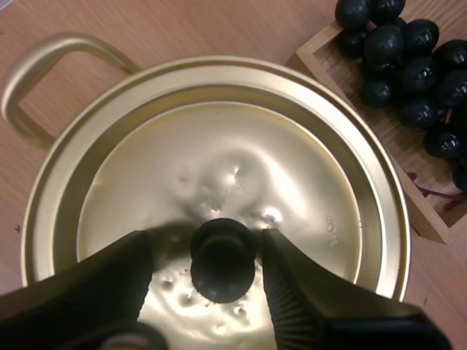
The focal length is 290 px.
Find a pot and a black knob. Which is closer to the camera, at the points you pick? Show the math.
Pot: pixel (198, 140), depth: about 12.8 cm
Black knob: pixel (222, 243), depth: about 10.6 cm
Depths: 10.6 < 12.8
Closer: black knob
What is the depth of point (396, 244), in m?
0.13
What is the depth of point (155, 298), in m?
0.13
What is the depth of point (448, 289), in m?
0.21
